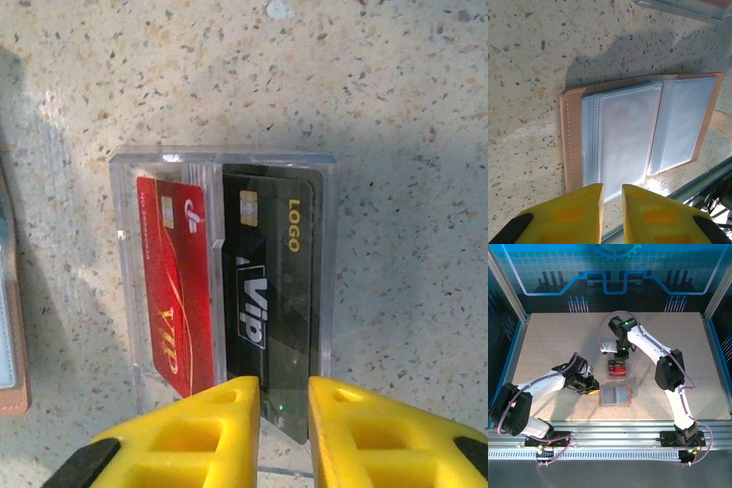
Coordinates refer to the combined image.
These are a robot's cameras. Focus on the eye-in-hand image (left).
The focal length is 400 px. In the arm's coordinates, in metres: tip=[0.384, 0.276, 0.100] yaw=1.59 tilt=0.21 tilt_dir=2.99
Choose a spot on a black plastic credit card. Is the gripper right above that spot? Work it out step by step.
Black plastic credit card: pixel (272, 284)
Going straight down, the gripper lands at: (279, 332)
Gap right in the image ≈ -0.002 m
Gap up in the image ≈ 0.015 m
Image right, in the arm's axes = (cos(yaw), sin(yaw)) = (cos(1.59), sin(1.59)) = (-0.019, 1.000)
Image up, in the arm's axes = (-sin(yaw), cos(yaw)) = (-1.000, -0.019)
Move = gap right · image right + gap up · image up = -0.002 · (-0.019, 1.000) + 0.015 · (-1.000, -0.019) = (-0.015, -0.002) m
New position = tip + move = (0.384, 0.276) + (-0.015, -0.002) = (0.369, 0.274) m
Distance to move = √((-0.015)² + (-0.002)²) = 0.015 m
Lined up (within 0.02 m)? 0.015 < 0.02, so yes
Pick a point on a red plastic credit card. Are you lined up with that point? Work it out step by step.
Red plastic credit card: pixel (178, 284)
Going straight down, the gripper lands at: (279, 332)
Gap right in the image ≈ -0.035 m
Gap up in the image ≈ 0.010 m
Image right, in the arm's axes = (cos(yaw), sin(yaw)) = (cos(1.59), sin(1.59)) = (-0.019, 1.000)
Image up, in the arm's axes = (-sin(yaw), cos(yaw)) = (-1.000, -0.019)
Move = gap right · image right + gap up · image up = -0.035 · (-0.019, 1.000) + 0.010 · (-1.000, -0.019) = (-0.009, -0.035) m
New position = tip + move = (0.384, 0.276) + (-0.009, -0.035) = (0.375, 0.241) m
Distance to move = √((-0.009)² + (-0.035)²) = 0.036 m
Lined up (within 0.02 m)? 0.036 ≥ 0.02, so no
